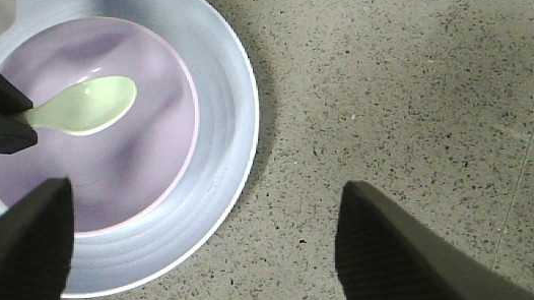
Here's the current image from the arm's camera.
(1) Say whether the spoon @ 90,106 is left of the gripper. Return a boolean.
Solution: True
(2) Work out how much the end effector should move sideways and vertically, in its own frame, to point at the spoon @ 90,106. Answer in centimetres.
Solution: left 6.5, then down 3.9
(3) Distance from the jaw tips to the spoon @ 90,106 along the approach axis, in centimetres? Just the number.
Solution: 15.7
